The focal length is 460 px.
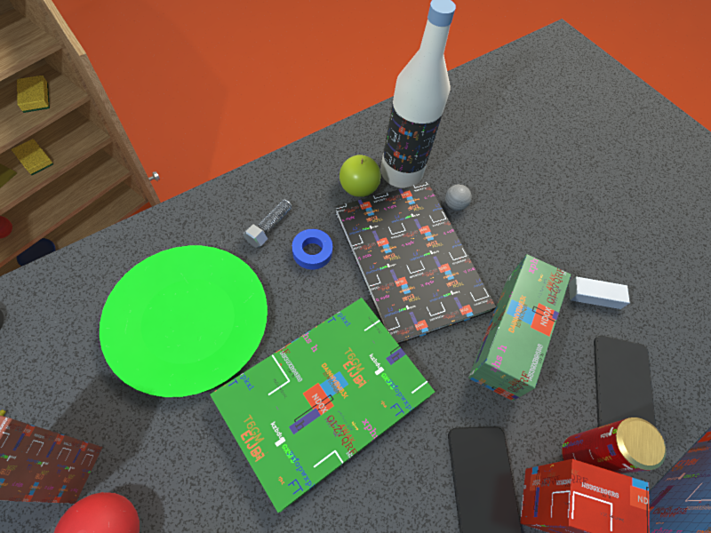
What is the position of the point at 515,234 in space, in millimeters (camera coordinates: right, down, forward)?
(264, -52, 768)

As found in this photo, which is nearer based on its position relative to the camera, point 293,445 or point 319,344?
point 293,445

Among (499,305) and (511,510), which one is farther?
(499,305)

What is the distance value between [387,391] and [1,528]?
18.46 inches

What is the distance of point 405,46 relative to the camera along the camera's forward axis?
7.544 ft

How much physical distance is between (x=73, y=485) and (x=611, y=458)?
60.3cm

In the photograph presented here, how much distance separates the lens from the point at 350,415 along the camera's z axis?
0.584 metres

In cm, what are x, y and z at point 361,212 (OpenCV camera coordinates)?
(0.9, -8.6, 74.5)

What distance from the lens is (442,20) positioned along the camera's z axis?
1.805ft

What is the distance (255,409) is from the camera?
0.579 meters

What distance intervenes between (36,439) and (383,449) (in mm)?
379

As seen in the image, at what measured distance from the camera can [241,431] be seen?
1.855 ft

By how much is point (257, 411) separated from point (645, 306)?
1.981ft

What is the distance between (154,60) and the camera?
212.1cm

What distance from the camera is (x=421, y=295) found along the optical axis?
2.243ft

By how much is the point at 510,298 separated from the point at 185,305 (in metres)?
0.455

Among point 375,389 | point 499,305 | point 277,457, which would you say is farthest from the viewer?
point 499,305

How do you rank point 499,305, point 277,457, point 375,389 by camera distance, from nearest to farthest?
point 277,457 → point 375,389 → point 499,305

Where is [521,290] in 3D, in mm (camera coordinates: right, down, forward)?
(227, 32, 634)

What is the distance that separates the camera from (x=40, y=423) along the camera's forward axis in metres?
0.580

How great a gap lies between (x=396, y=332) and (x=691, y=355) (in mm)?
444

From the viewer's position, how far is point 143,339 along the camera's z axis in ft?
2.084

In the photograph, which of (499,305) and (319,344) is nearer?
(319,344)
